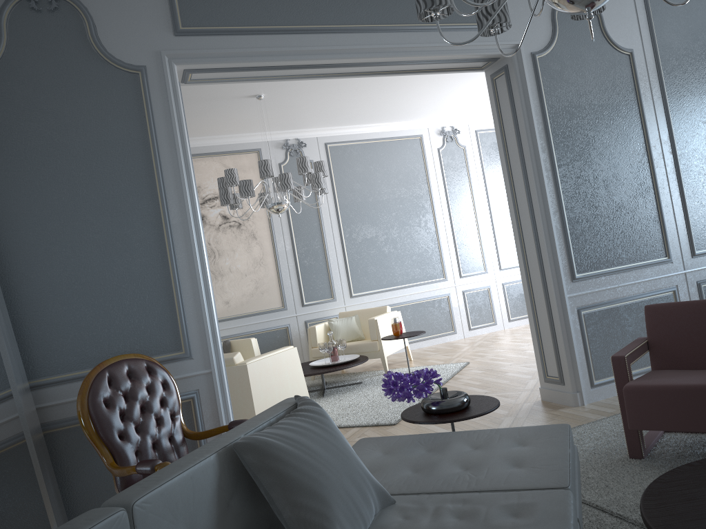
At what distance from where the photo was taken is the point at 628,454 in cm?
268

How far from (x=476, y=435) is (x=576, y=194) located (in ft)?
7.03

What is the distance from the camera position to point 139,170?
2936mm

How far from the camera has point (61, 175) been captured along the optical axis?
111 inches

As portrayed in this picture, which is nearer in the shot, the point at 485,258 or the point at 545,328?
the point at 545,328

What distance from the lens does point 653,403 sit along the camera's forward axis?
97.6 inches

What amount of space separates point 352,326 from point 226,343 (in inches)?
51.6

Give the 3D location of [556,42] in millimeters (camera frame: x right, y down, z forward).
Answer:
(1287, -1337, 3862)

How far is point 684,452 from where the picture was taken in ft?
8.67

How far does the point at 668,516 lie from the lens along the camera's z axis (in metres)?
1.61

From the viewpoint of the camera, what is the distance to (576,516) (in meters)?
1.47

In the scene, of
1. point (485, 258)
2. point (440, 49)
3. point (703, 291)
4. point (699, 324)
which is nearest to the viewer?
point (699, 324)

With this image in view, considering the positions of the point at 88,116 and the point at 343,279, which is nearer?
the point at 88,116

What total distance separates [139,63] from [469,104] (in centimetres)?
487

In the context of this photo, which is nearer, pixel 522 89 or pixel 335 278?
pixel 522 89

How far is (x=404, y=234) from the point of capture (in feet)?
24.3

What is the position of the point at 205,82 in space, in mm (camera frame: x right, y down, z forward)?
(-805, -934, 3326)

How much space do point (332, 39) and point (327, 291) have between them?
401 cm

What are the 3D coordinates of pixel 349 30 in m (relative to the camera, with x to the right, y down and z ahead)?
(-0.02, -1.23, 3.37)

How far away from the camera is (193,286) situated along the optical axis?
117 inches

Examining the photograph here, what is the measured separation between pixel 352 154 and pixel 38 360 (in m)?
5.04

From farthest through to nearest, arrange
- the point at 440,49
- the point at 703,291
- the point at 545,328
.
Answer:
the point at 703,291 → the point at 545,328 → the point at 440,49

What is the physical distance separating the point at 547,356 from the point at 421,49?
2.04 m
